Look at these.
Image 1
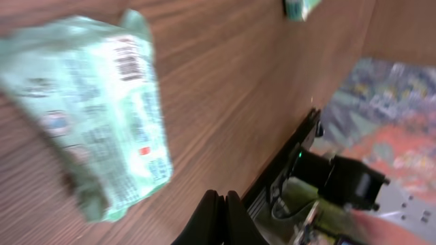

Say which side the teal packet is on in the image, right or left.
left
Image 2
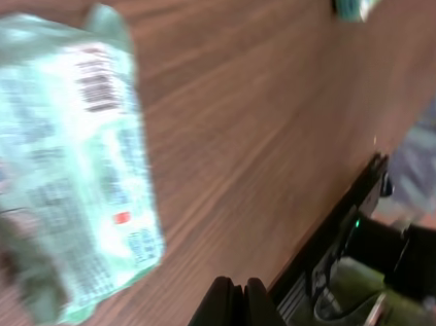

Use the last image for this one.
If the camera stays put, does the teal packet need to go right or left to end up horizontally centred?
right
